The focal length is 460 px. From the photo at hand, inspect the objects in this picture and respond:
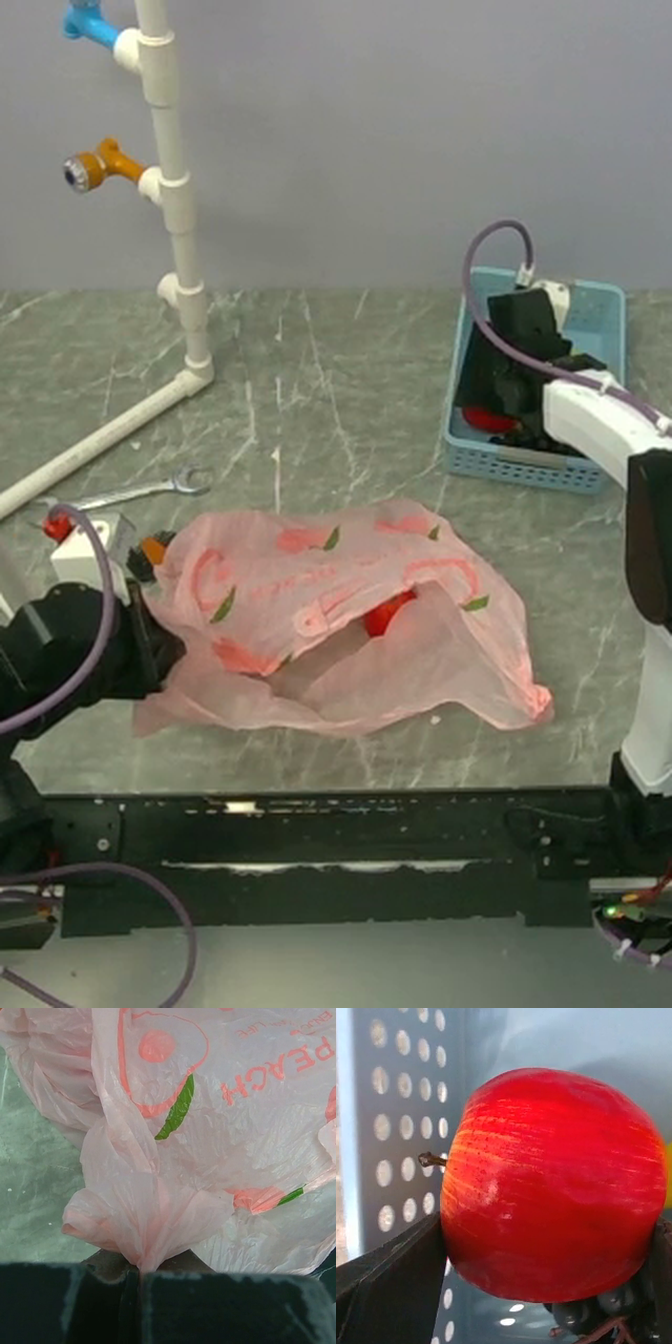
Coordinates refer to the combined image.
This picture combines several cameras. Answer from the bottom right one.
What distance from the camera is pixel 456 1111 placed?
199 mm

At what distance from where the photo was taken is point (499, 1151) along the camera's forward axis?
12.3 cm

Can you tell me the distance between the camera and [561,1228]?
0.122 meters

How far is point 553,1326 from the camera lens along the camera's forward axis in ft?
0.703

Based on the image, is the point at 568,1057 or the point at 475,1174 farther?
the point at 568,1057

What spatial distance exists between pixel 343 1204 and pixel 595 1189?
0.157m

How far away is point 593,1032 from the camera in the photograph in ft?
0.648

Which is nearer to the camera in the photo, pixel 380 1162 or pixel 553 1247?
pixel 553 1247

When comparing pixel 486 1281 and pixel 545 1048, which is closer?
pixel 486 1281

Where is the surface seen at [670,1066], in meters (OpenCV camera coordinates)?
(0.073, -0.048, 0.191)

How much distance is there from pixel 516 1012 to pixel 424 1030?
0.051 m

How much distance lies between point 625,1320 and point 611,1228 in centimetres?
7.2

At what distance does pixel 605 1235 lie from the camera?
0.123 m

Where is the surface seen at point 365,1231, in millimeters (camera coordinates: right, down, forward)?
(-40, 17, 142)

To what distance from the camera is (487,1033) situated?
20.7 centimetres

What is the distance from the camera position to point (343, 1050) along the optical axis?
135 millimetres

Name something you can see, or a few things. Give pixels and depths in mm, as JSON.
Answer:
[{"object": "red apple", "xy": [553, 1181], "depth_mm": 120}, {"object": "blue basket", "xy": [397, 1075], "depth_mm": 155}]

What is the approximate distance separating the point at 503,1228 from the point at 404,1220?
5.2 cm
